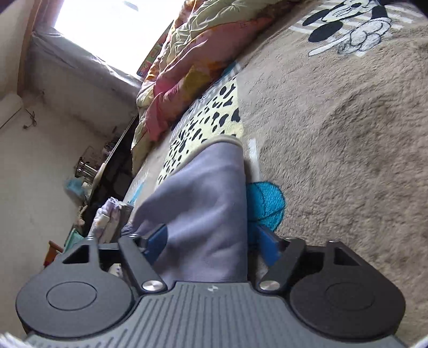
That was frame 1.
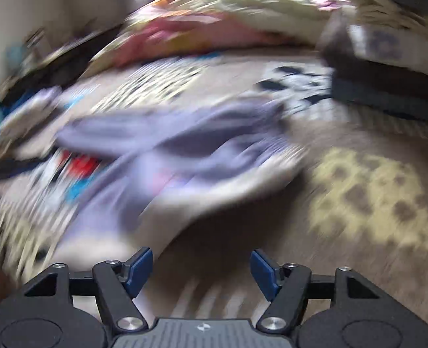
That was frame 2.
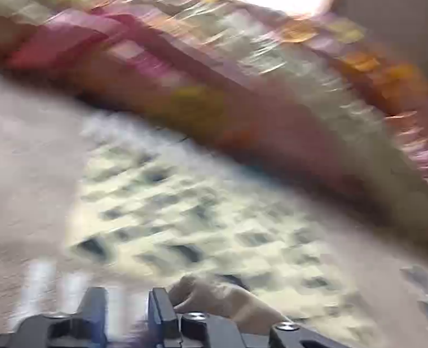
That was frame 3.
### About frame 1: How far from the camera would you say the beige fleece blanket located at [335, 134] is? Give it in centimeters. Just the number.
13.0

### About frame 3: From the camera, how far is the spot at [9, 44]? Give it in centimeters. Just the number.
60.5

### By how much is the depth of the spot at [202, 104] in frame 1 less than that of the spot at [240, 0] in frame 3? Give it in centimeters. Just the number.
45.4

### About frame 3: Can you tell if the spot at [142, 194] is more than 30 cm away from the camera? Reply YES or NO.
YES

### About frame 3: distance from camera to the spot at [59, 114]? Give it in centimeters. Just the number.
50.3

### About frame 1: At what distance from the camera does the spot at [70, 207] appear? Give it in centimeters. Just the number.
145.4

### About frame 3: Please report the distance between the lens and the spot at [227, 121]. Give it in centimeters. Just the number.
68.4

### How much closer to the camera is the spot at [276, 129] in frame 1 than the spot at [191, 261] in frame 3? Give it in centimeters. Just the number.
11.3

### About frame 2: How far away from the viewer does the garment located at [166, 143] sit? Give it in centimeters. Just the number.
32.9

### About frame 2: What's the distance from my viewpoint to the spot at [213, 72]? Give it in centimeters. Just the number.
58.0

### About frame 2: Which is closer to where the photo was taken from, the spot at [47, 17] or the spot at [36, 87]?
spot at [36, 87]

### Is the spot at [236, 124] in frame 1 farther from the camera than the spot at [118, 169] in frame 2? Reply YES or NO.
NO

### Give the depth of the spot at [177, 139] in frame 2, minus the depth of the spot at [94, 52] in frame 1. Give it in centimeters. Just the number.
-99.3

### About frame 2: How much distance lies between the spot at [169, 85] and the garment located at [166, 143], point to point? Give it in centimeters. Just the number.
30.5

